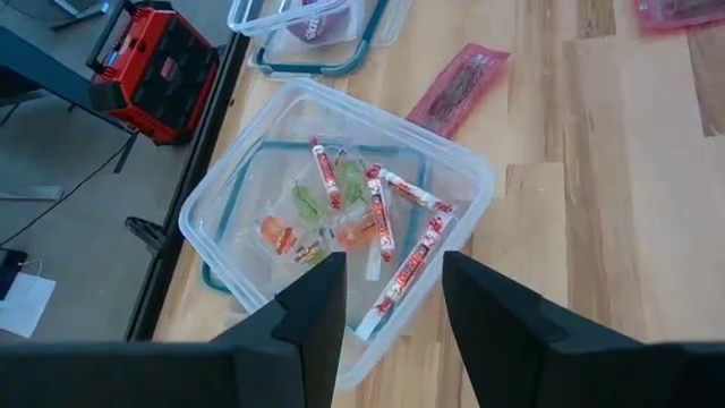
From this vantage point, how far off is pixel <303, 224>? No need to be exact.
35 cm from the camera.
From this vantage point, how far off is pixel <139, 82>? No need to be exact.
129 cm from the camera.
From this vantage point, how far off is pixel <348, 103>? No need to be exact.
31 cm from the camera.
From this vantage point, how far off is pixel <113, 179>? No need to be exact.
181 cm from the camera.
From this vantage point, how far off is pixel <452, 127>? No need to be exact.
35 cm from the camera.
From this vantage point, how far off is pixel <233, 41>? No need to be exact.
51 cm from the camera.
